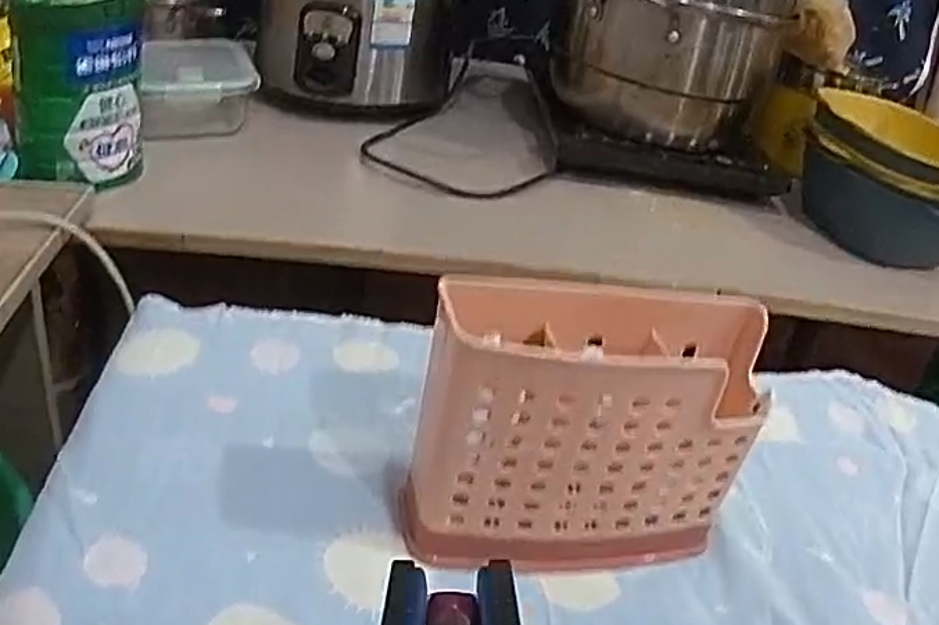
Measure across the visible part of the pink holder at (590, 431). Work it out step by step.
True size ≈ 16.2 cm
Edges: (578, 570), (597, 285)
Apparent size = √((597 − 578)² + (570 − 285)²) = 286 px
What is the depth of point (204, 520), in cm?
45.2
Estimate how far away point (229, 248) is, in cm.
71.0
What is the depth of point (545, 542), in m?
0.462
